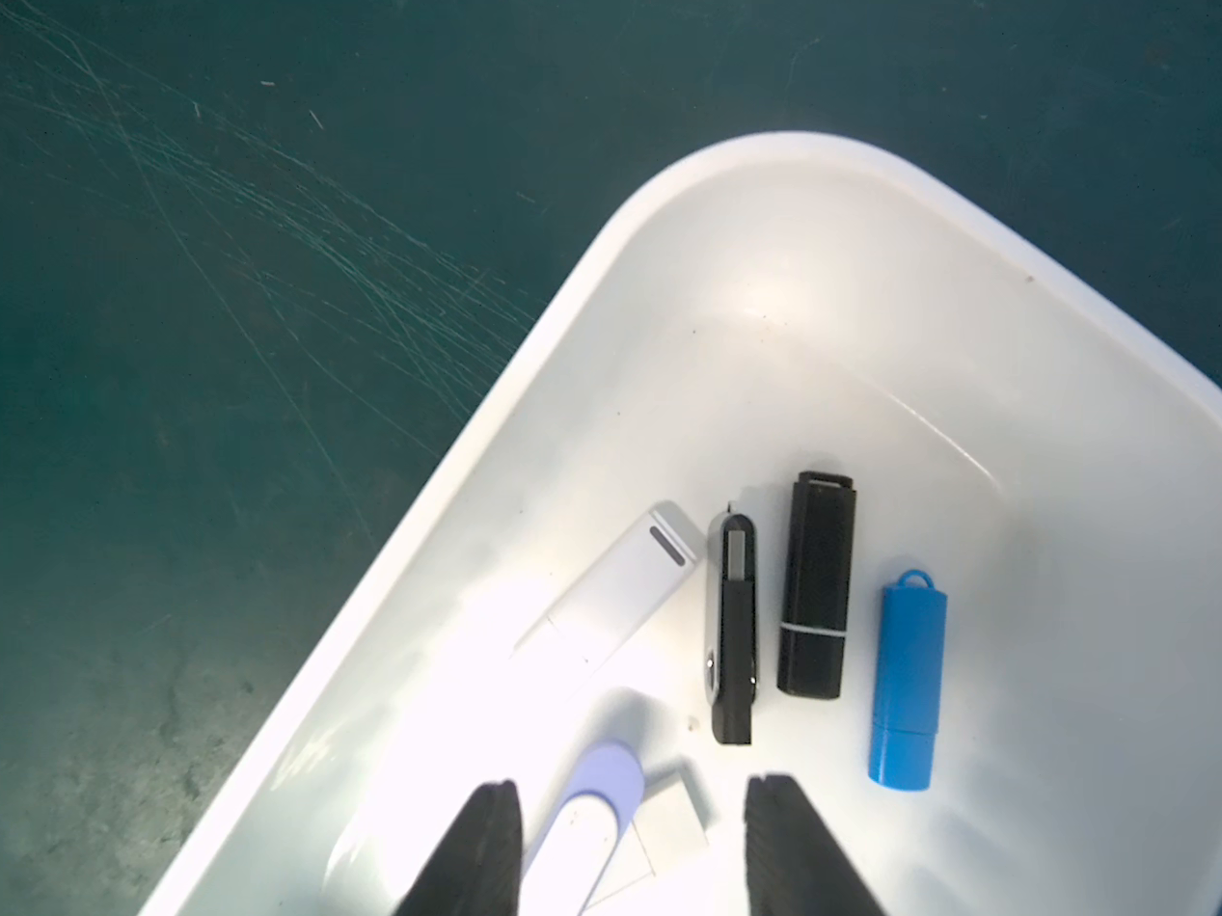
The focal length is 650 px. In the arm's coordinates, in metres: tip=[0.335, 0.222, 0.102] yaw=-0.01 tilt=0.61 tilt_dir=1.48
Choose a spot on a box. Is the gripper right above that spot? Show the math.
Box: at (1197, 391)
Where the gripper would land: (600, 706)
Gap right in the image ~ 0.121 m
Gap up in the image ~ 0.071 m
Image right, in the arm's axes = (cos(yaw), sin(yaw)) = (cos(-0.01), sin(-0.01)) = (1.000, -0.010)
Image up, in the arm's axes = (-sin(yaw), cos(yaw)) = (0.010, 1.000)
Move = gap right * image right + gap up * image up = 0.121 * (1.000, -0.010) + 0.071 * (0.010, 1.000) = (0.122, 0.070) m
Goal = tip + move = (0.335, 0.222) + (0.122, 0.070) = (0.457, 0.292) m
Distance to move = sqrt(0.122**2 + 0.070**2) = 0.141 m
Lined up (within 0.02 m)? 0.141 >= 0.02, so no
